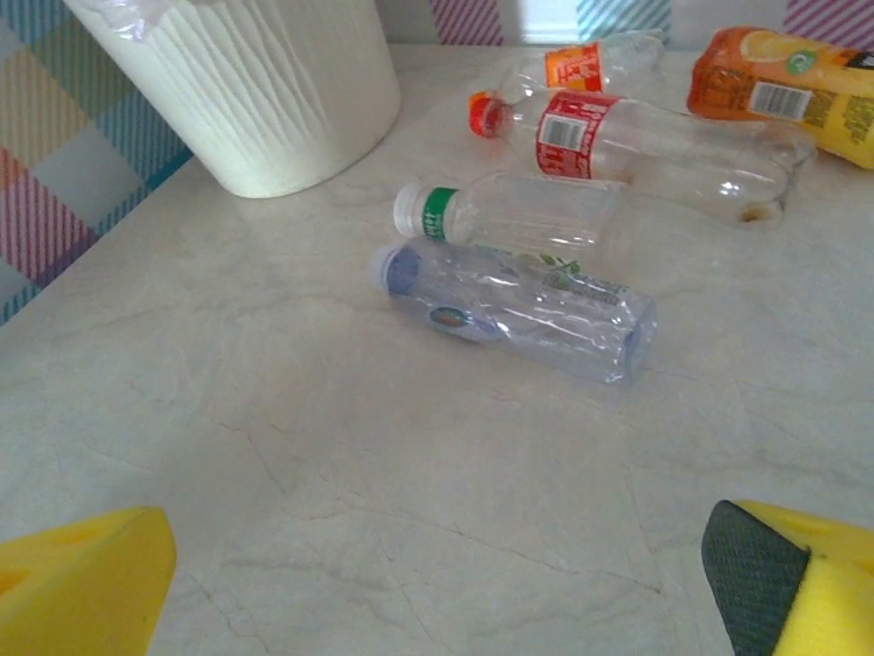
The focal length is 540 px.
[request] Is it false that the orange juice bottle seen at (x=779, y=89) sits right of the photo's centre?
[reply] no
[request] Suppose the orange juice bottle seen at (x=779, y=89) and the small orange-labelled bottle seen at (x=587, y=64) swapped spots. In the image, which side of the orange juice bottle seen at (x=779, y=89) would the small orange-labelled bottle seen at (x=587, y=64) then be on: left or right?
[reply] right
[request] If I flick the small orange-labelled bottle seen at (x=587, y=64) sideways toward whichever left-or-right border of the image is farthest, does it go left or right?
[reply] left
